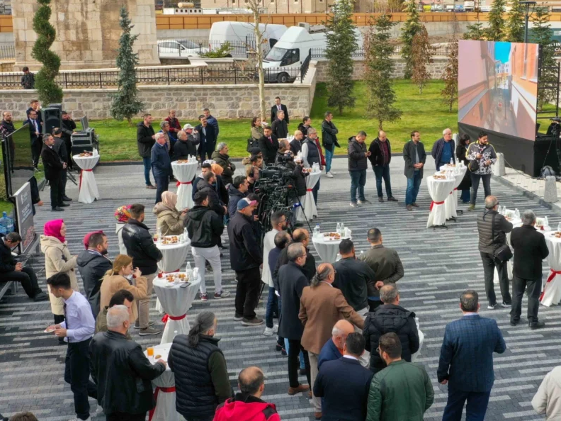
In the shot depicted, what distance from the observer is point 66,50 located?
31074mm

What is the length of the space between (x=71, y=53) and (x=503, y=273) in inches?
993

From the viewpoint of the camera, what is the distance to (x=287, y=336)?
7.41 metres

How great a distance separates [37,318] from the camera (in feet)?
32.6

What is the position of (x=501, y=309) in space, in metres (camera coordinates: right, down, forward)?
(2.86, 1.28, 10.00)

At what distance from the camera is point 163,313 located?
10.00 meters

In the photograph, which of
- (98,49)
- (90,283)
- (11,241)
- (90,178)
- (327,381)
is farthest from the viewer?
(98,49)

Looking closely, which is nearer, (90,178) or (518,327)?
(518,327)

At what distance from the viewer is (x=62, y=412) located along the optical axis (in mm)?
7545

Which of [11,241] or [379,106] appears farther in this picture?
[379,106]

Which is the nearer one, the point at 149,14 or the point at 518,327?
the point at 518,327

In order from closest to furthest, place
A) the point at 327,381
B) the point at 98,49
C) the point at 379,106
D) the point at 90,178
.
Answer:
the point at 327,381 < the point at 90,178 < the point at 379,106 < the point at 98,49

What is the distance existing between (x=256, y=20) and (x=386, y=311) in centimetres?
1869

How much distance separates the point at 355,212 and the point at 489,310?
5321mm

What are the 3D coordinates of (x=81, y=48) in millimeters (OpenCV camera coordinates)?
(-8033, -6522, 31179)

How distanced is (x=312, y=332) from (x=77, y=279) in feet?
18.4

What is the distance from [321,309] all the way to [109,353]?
1.89 meters

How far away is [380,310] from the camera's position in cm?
642

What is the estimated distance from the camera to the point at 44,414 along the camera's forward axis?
24.7 feet

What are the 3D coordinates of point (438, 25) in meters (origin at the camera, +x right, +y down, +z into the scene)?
(12.04, -14.08, 58.62)

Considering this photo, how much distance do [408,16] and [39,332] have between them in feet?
114

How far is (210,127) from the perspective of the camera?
18292mm

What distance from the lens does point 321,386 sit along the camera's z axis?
18.5 feet
